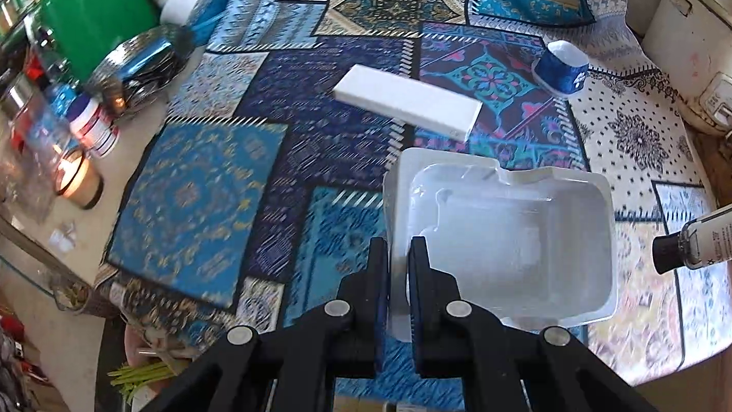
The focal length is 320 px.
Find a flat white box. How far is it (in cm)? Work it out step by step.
Position in the image: (407, 101)
Endpoints: (339, 81), (476, 122)
Span in the image = sqrt((476 - 339)^2 + (122 - 81)^2) = 143 px
Actual span ≈ 15.6 cm
Depth = focal length * actual span / span in the image = 320 * 15.6 / 143 = 34.9 cm
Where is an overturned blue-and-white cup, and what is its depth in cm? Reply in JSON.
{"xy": [561, 65], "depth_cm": 33.1}
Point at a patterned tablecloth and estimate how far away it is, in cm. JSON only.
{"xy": [193, 191], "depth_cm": 27.9}
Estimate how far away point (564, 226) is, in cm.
13.6
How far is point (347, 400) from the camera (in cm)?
19.4
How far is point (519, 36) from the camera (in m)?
0.442
